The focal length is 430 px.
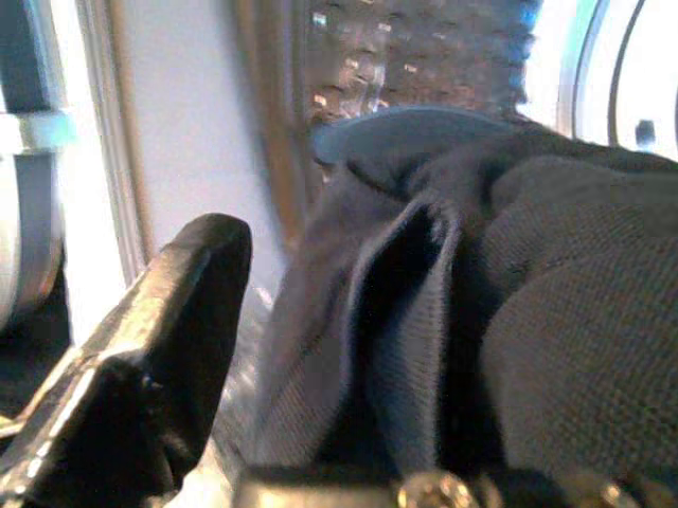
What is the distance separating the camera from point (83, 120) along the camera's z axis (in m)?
0.189

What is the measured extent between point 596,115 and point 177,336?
0.527 m

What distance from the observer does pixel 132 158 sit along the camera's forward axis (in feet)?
0.660

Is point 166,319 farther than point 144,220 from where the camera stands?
No

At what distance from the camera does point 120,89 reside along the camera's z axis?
196 mm

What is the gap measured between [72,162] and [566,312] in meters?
0.203

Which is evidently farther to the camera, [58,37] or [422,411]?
[58,37]

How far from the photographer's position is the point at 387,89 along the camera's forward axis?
0.395 metres

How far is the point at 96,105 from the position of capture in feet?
0.628

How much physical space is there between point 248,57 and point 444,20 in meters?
0.245

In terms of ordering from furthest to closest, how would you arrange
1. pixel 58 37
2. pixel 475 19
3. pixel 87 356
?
pixel 475 19 → pixel 58 37 → pixel 87 356

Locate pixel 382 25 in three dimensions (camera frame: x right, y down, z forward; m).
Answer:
(0.038, -0.194, 0.374)

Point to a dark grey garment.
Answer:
[507, 296]

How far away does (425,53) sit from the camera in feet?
1.345

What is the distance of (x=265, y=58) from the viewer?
0.267m

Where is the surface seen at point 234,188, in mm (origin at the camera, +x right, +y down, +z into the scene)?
(-58, -32, 235)

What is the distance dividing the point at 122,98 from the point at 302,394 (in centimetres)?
17.7

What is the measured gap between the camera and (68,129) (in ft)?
0.637
